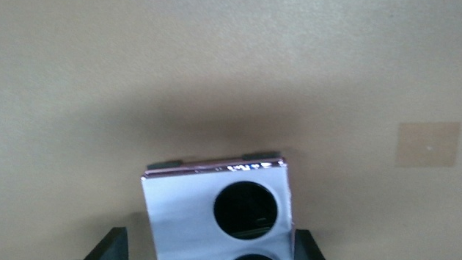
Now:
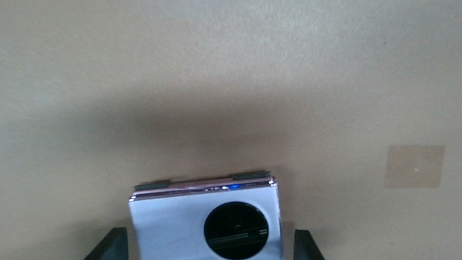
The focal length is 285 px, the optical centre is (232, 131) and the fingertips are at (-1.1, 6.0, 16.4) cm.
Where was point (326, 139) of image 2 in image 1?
[334, 123]
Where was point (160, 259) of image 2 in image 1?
[171, 237]
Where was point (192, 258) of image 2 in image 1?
[202, 236]
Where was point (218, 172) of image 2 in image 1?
[228, 154]
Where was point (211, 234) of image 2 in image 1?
[221, 213]
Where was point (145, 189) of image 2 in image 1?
[157, 168]
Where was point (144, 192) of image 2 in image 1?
[156, 170]
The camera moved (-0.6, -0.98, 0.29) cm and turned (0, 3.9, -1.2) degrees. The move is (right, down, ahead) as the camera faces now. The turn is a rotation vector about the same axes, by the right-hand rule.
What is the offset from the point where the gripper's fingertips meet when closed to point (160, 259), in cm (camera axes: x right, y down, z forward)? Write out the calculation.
Match in image 1: (171, 237)
Lens distortion: small
Corrected for the turn = (171, 237) rotated by (0, -3.9, 1.2) degrees = (148, 237)
Shift in y = 237 - 259 = -22 px
Pixels from centre = 237 - 131 = 106 px
Depth = (focal length × move down - pixels from centre × move ahead) / shift = (285 × (-0.98) - 106 × 0.29) / (-22) = (-279.3 - 30.74) / (-22) = -310.04 / (-22) = 14.1 cm
Right of the camera = (x - centre x) × depth / focal length = (160 - 232) × 14.1 / 285 = -3.6 cm
Down from the camera = (y - centre y) × depth / focal length = (259 - 131) × 14.1 / 285 = 6.3 cm
Offset = (right, down, depth) - fingertips = (-3.6, 6.3, 14.1) - (-1.1, 6.0, 16.4) = (-2.5, 0.3, -2.3) cm
Between the fingers? maybe
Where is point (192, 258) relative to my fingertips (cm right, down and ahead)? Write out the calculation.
Match in image 1: (202, 236)
Lens distortion: small
Corrected for the turn = (202, 236) rotated by (0, -3.9, 1.2) degrees = (180, 236)
Shift in y = 236 - 258 = -22 px
Pixels from centre = 236 - 131 = 105 px
Depth = (focal length × move down - pixels from centre × move ahead) / shift = (285 × (-0.98) - 105 × 0.29) / (-22) = (-279.3 - 30.45) / (-22) = -309.75 / (-22) = 14.1 cm
Right of the camera = (x - centre x) × depth / focal length = (192 - 232) × 14.1 / 285 = -2.0 cm
Down from the camera = (y - centre y) × depth / focal length = (258 - 131) × 14.1 / 285 = 6.3 cm
Offset = (right, down, depth) - fingertips = (-2.0, 6.3, 14.1) - (-1.1, 6.0, 16.4) = (-0.9, 0.3, -2.3) cm
Between the fingers? yes
